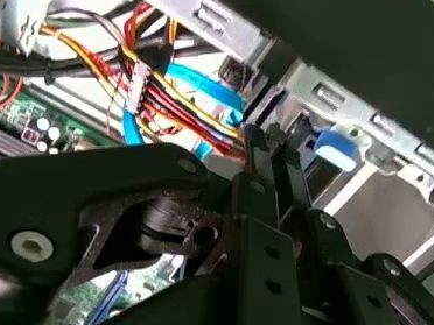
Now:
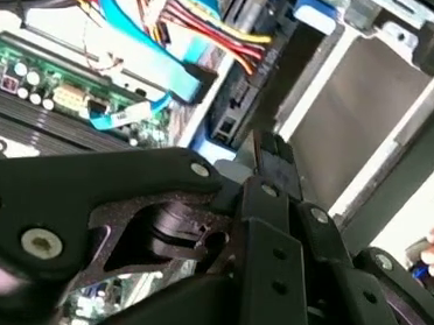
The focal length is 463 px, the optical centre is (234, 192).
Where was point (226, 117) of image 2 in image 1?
hidden
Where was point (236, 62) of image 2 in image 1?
hidden
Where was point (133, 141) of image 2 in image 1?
hidden
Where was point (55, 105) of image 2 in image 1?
hidden
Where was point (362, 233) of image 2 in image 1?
out of view
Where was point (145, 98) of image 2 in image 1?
hidden
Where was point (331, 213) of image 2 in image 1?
out of view
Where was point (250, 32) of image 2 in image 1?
hidden
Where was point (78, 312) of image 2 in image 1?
out of view
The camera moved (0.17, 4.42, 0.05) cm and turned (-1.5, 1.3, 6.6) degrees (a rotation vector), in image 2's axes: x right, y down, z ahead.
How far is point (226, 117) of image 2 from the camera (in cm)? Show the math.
In image 1: hidden, so can't triangulate
Depth by eye ~ 21.0 cm
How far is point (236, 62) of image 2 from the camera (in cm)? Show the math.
In image 1: hidden, so can't triangulate
Depth by eye ~ 20.1 cm
